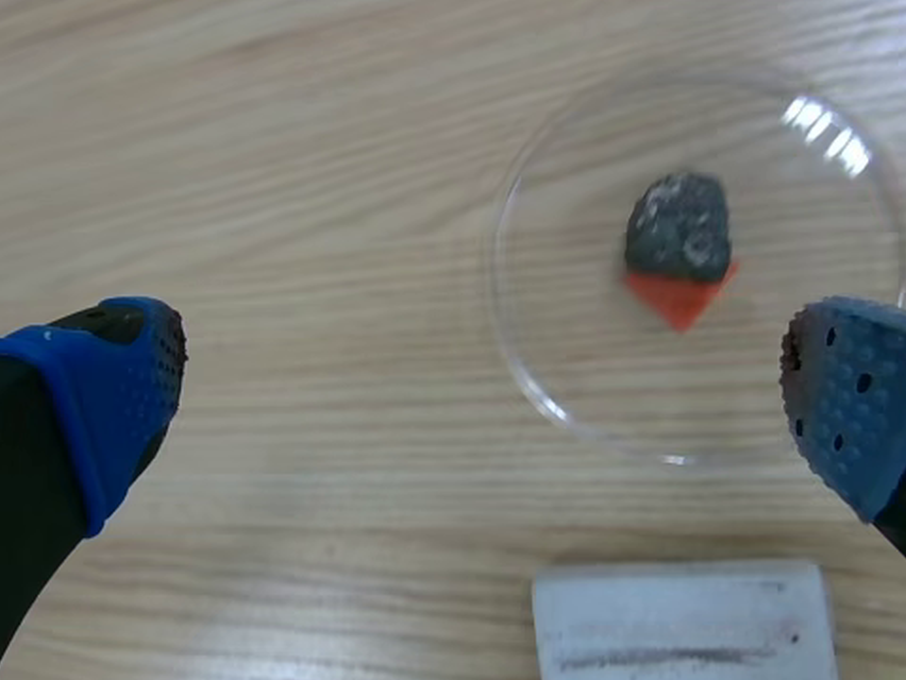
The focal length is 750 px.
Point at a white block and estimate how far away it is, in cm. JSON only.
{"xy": [691, 673], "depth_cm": 15.8}
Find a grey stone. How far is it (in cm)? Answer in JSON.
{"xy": [678, 221], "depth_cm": 15.6}
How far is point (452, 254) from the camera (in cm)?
19.3
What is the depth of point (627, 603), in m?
0.16
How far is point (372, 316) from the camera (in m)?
0.20
